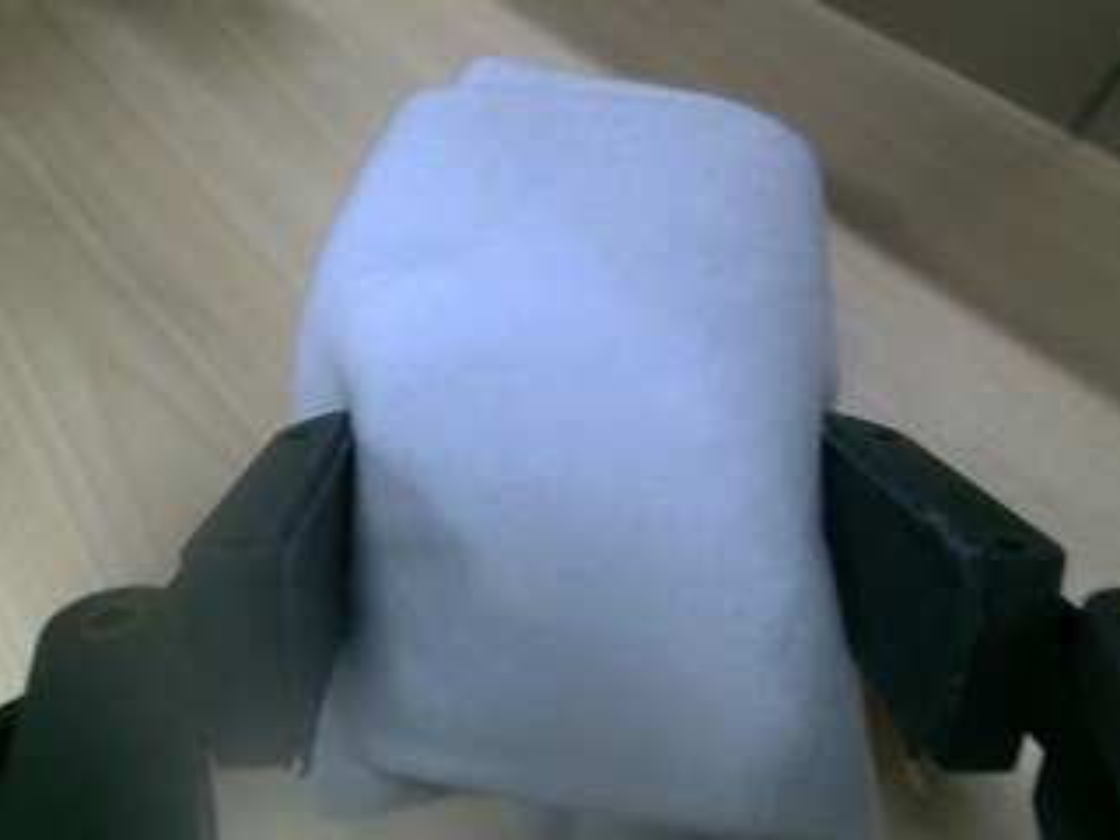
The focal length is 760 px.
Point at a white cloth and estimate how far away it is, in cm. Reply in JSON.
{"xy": [568, 337], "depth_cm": 8.2}
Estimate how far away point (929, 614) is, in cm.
6.5
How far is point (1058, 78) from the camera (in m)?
0.11
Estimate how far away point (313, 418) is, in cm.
8.9
